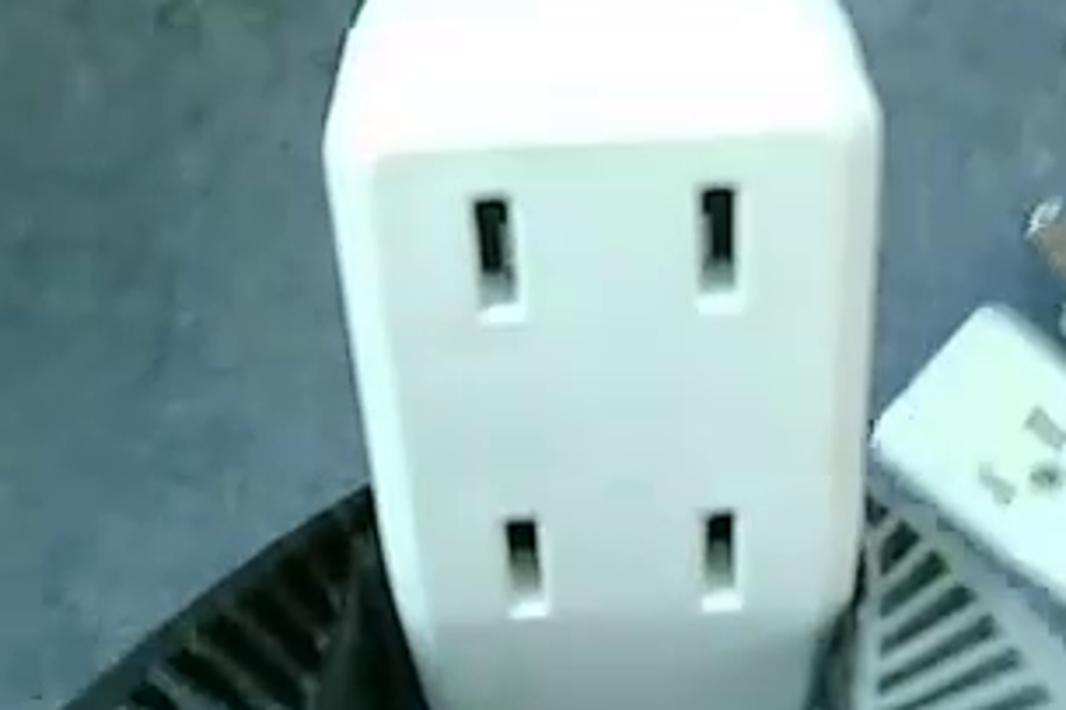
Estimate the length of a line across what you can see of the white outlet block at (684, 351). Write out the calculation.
Actual span ≈ 3.4 cm
Edge pixels: (358, 370), (868, 341)
Apparent span = sqrt((868 - 358)^2 + (370 - 341)^2) = 511 px
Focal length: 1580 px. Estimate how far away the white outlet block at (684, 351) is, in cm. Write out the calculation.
Distance from the camera = focal length * actual span / apparent span = 1580 * 3.4 / 511 = 10.5 cm
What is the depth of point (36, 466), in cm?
31.3
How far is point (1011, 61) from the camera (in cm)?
25.1
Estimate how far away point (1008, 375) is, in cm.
24.8
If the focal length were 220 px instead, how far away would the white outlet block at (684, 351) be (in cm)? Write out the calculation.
Distance from the camera = focal length * actual span / apparent span = 220 * 3.4 / 511 = 1.5 cm
